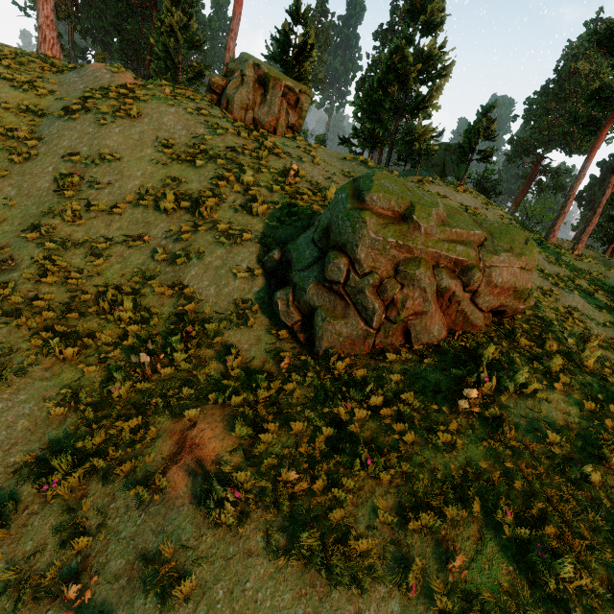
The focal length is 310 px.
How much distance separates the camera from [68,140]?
1000cm

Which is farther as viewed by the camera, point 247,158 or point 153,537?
point 247,158

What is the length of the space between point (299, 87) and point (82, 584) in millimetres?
17146

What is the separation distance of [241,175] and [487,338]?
8.38 metres

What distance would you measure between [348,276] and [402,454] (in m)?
3.41

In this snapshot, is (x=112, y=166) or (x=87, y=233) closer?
(x=87, y=233)

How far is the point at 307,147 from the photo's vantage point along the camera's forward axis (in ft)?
43.8

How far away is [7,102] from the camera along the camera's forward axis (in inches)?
429

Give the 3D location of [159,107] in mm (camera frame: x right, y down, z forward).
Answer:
(-5367, -7254, 11188)

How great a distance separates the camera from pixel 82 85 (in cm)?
1195

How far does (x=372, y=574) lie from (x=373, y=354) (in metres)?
3.81

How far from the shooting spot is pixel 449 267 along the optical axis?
21.1 feet

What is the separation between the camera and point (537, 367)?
6594 millimetres

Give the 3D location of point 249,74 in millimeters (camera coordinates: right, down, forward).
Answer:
(-2452, -9994, 13188)

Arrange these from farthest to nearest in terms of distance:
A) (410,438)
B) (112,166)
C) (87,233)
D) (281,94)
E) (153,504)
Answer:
(281,94) → (112,166) → (87,233) → (410,438) → (153,504)

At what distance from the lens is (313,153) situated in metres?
12.6

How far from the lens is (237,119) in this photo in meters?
13.5

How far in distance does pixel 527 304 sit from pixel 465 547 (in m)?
5.87

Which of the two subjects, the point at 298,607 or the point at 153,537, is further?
the point at 153,537

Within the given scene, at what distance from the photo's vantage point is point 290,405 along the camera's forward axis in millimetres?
6086

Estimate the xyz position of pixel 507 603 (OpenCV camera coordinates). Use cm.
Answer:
(265, 391, 405)

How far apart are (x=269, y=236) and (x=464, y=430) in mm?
6564

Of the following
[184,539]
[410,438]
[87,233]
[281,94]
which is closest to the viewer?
[184,539]
